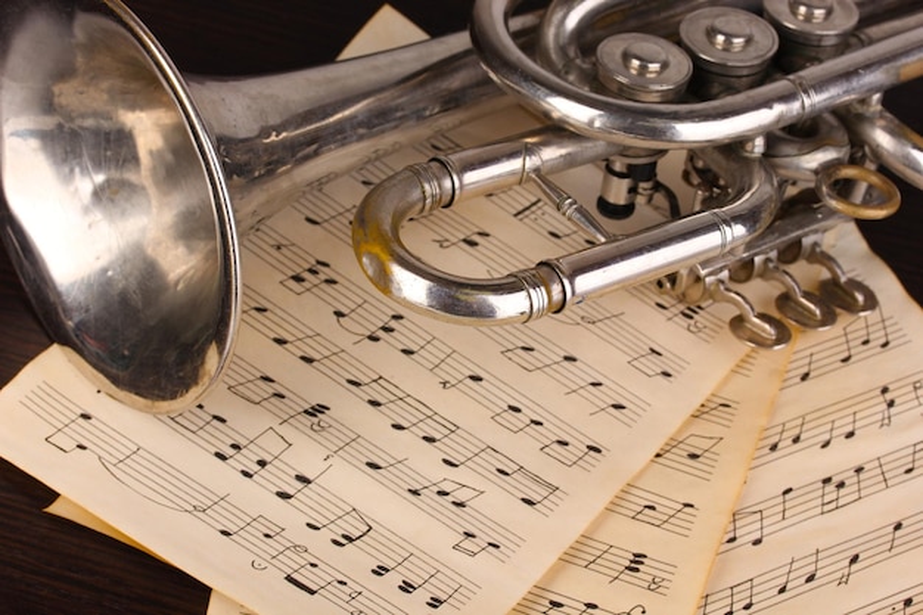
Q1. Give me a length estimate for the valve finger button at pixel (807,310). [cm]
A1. around 1.9 centimeters

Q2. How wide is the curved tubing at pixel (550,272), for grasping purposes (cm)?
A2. around 4.9 centimeters

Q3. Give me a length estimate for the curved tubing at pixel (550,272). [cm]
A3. around 11.6 centimeters

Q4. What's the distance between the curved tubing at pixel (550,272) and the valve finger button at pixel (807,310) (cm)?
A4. around 10.4 centimeters

